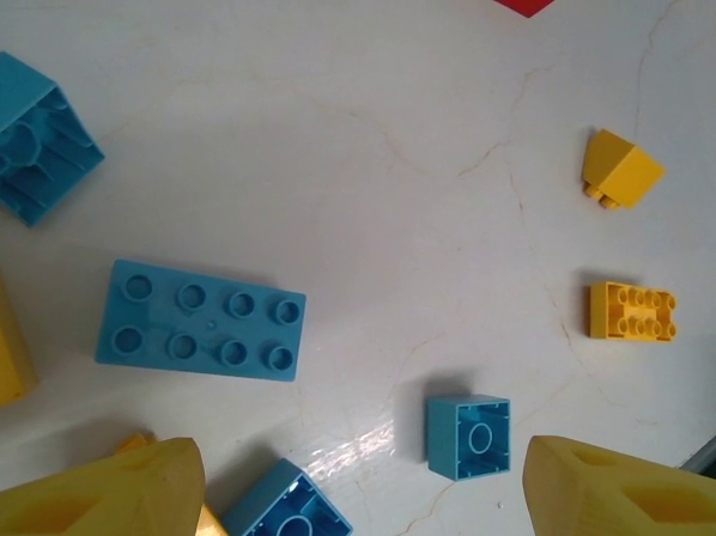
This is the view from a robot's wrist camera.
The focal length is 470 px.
### If the left half of the photo were blacked out, could you still see the long blue lego located at (201, 318)?
no

### Poking the long blue lego located at (201, 318) so it drifts away from the small blue cube located at (468, 437): right or left side, as the camera sees it?
right

### Sweeping sideways from the photo's centre, which direction gets you to the small blue cube located at (468, 437) before you hit the edge, right or left?
right

